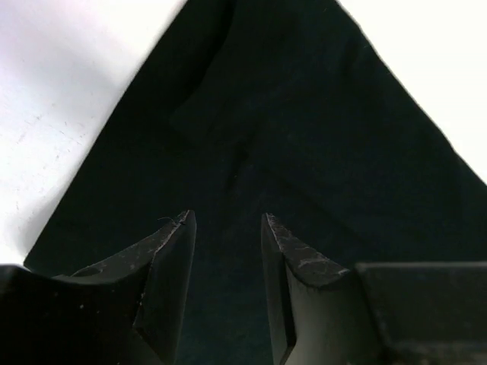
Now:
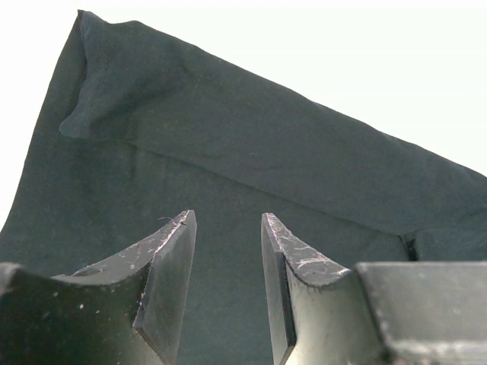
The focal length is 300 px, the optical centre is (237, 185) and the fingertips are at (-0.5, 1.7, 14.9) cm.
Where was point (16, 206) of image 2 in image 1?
[71, 194]
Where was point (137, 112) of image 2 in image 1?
[264, 111]
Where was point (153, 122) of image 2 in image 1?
[277, 127]
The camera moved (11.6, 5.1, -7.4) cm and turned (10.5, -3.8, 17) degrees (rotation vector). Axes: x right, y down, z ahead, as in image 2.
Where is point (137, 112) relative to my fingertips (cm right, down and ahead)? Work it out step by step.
Match in image 1: (264, 111)
Lens distortion: small
Without the rotation = (264, 111) rotated by (-10.5, 3.8, -17) degrees = (268, 159)
Parallax in x = 268 − 137 = 131 px
Pixels from centre = 268 − 237 = 31 px
Depth = (focal length × move right − pixels from centre × move ahead) ÷ parallax = (300 × 11.6 − 31 × (-7.4)) ÷ 131 = (3480 − (-229.4)) ÷ 131 = 3709.4 ÷ 131 = 28.3 cm
Right of the camera = (x − centre x) × depth ÷ focal length = (137 − 237) × 28.3 ÷ 300 = -9.4 cm
Down from the camera = (y − centre y) × depth ÷ focal length = (112 − 185) × 28.3 ÷ 300 = -6.9 cm
Offset = (right, down, depth) − fingertips = (-9.4, -6.9, 28.3) − (-0.5, 1.7, 14.9) = (-8.9, -8.6, 13.4) cm
Between the fingers? no
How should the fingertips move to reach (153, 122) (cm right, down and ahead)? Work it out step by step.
Match in image 1: (277, 127)
Lens distortion: small
Without the rotation = (277, 127) rotated by (-10.5, 3.8, -17) degrees = (286, 170)
Parallax in x = 286 − 153 = 133 px
Pixels from centre = 286 − 237 = 49 px
Depth = (focal length × move right − pixels from centre × move ahead) ÷ parallax = (300 × 11.6 − 49 × (-7.4)) ÷ 133 = (3480 − (-362.6)) ÷ 133 = 3842.6 ÷ 133 = 28.9 cm
Right of the camera = (x − centre x) × depth ÷ focal length = (153 − 237) × 28.9 ÷ 300 = -8.1 cm
Down from the camera = (y − centre y) × depth ÷ focal length = (122 − 185) × 28.9 ÷ 300 = -6.1 cm
Offset = (right, down, depth) − fingertips = (-8.1, -6.1, 28.9) − (-0.5, 1.7, 14.9) = (-7.6, -7.8, 14.0) cm
Between the fingers? no
